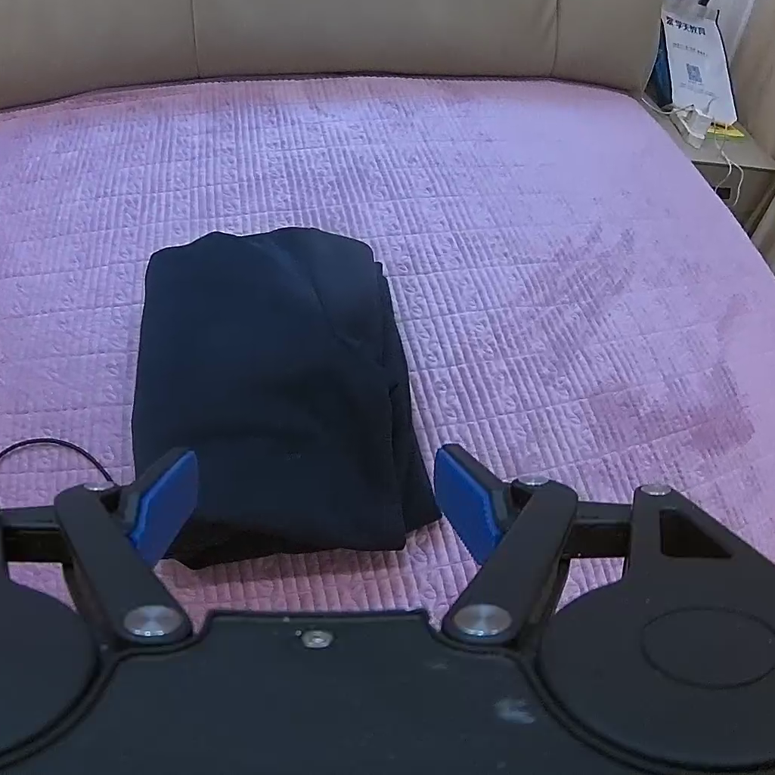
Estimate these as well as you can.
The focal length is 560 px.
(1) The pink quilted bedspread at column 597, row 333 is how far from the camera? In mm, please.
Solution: Approx. 572 millimetres.
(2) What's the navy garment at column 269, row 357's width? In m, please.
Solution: Approx. 0.237 metres.
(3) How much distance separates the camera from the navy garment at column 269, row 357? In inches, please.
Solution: Approx. 18.8 inches.
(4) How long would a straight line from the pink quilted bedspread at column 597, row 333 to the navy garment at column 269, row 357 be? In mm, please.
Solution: Approx. 362 millimetres.
